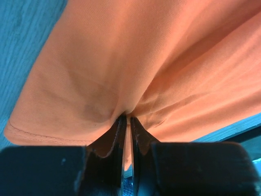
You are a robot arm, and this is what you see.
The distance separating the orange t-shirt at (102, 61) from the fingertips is 3 inches.
